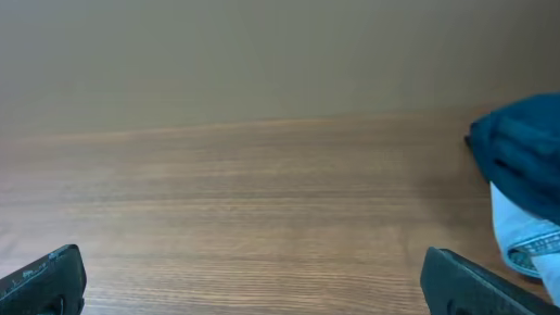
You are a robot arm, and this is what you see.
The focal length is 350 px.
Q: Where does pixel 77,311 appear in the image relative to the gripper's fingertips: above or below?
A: below
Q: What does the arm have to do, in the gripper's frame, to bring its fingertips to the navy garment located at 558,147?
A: right by 22.9 cm, down by 5.0 cm, forward by 17.1 cm
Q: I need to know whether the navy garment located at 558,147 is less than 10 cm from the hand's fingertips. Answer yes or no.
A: no
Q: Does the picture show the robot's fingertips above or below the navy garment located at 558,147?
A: below
